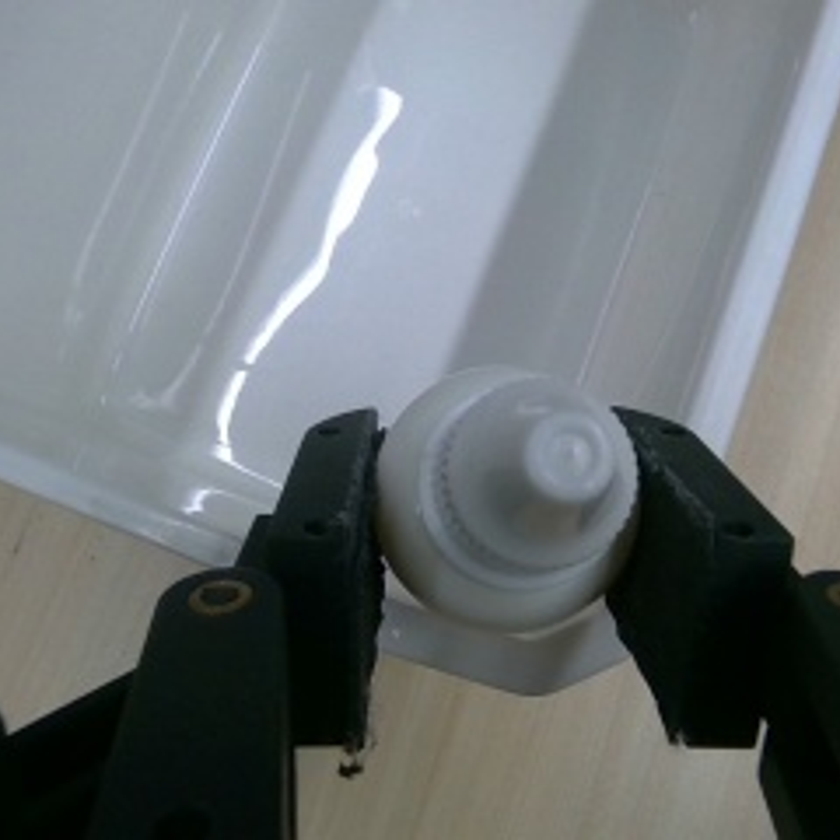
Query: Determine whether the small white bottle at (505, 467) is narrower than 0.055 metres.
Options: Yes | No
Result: Yes
